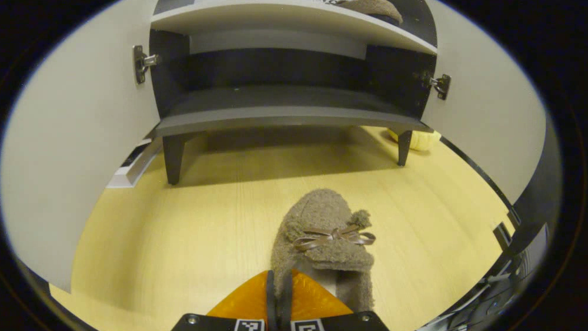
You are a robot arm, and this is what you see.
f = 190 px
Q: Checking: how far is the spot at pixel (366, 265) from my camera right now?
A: 121 mm
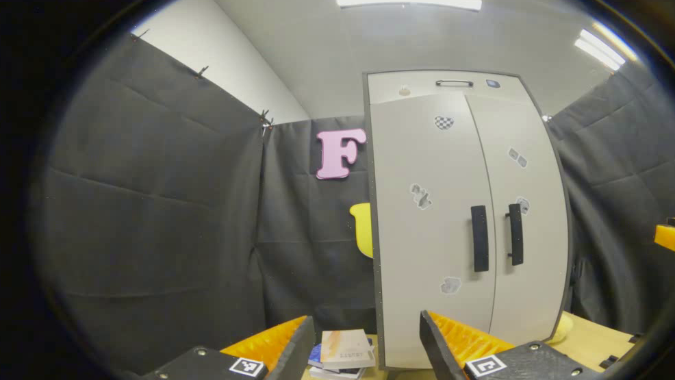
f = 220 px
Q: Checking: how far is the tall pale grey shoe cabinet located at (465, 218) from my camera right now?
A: 405 mm
